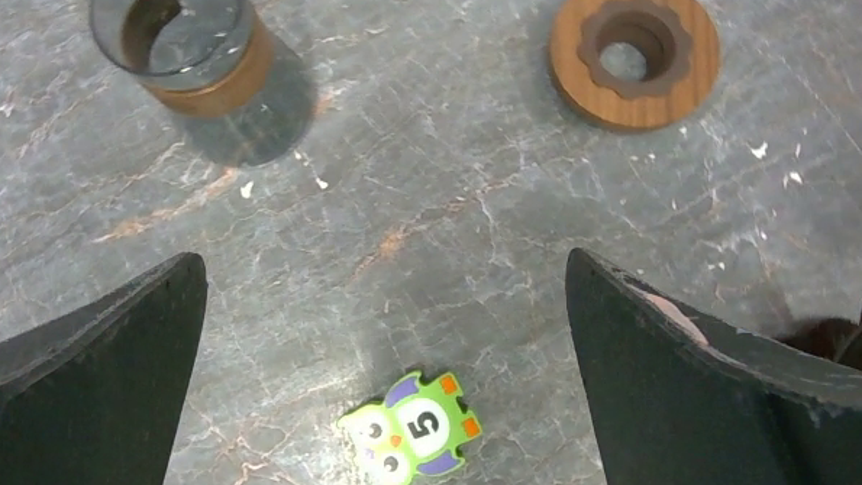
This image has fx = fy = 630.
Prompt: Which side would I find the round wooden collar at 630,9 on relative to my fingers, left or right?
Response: right

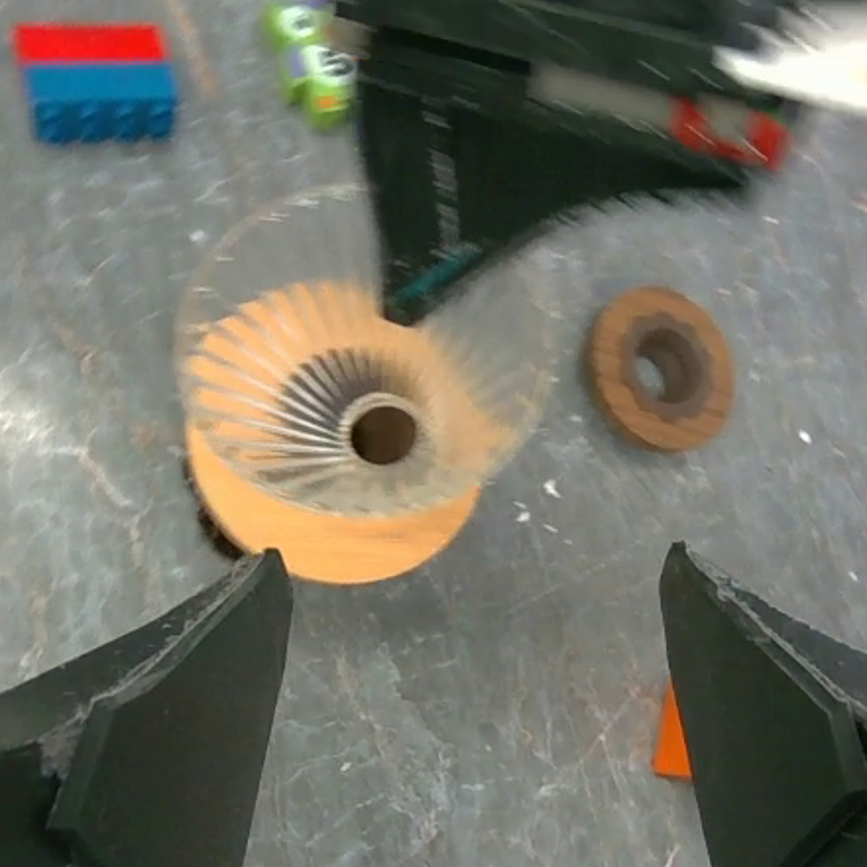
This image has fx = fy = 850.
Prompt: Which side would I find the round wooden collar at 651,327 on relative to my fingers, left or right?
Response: right

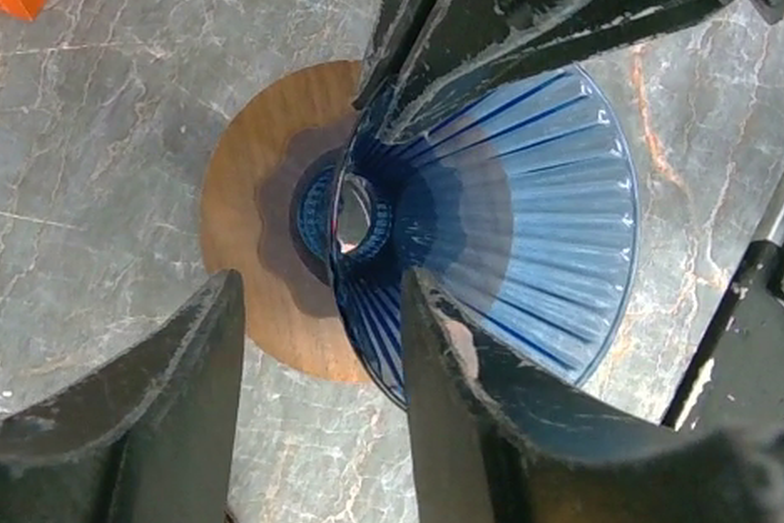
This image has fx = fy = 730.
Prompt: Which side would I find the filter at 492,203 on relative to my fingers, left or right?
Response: right

